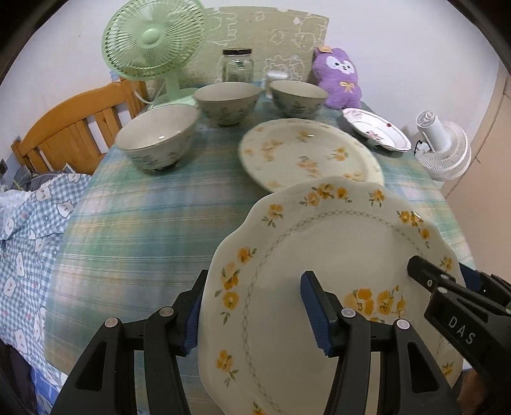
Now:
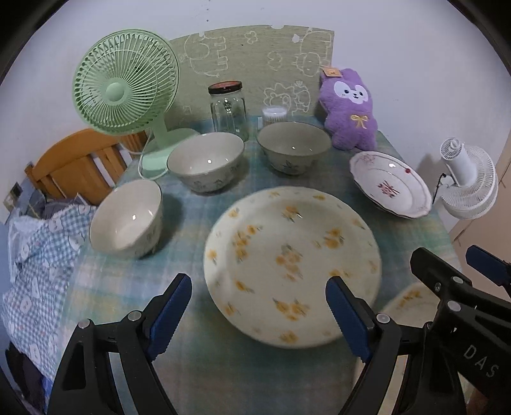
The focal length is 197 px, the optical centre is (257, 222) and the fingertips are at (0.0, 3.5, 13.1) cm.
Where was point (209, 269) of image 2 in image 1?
[248, 160]
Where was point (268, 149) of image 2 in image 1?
[281, 91]
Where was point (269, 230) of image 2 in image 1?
[287, 146]
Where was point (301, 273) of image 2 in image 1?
[319, 173]
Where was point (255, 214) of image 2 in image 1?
[276, 133]
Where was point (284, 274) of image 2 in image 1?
[306, 174]
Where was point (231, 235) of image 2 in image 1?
[259, 143]
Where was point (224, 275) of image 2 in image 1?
[260, 164]
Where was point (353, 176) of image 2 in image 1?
[346, 119]
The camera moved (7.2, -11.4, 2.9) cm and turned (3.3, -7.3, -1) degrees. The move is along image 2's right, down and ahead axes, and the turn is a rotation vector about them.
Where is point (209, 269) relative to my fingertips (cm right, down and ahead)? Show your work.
Match in image 1: (248, 160)
Lens distortion: small
Without the rotation = (248, 160) rotated by (-3.3, 7.3, 1) degrees = (274, 172)
Shift in y = 172 − 269 = -97 px
Pixels from centre = 172 − 222 = -50 px
Depth = (focal length × move down − pixels from centre × move ahead) / shift = (197 × (-11.4) − (-50) × 2.9) / (-97) = (-2245.8 − (-145)) / (-97) = -2100.8 / (-97) = 21.7 cm
Right of the camera ≈ -5.5 cm
Down from the camera ≈ 5.4 cm
Offset = (right, down, depth) − fingertips = (-5.5, 5.4, 21.7) − (0.0, 3.5, 13.1) = (-5.5, 1.9, 8.6) cm
Would the fingertips close on that exact spot? no
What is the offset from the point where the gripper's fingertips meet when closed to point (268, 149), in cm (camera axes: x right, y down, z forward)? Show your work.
Match in image 1: (281, 91)
Lens distortion: too large to triangulate
Depth by eye ≈ 27.9 cm
Right of the camera ≈ 1.6 cm
Down from the camera ≈ -11.0 cm
Offset = (right, down, depth) − fingertips = (1.6, -11.0, 27.9) − (0.0, 3.5, 13.1) = (1.6, -14.5, 14.8) cm
Would the fingertips close on that exact spot? no
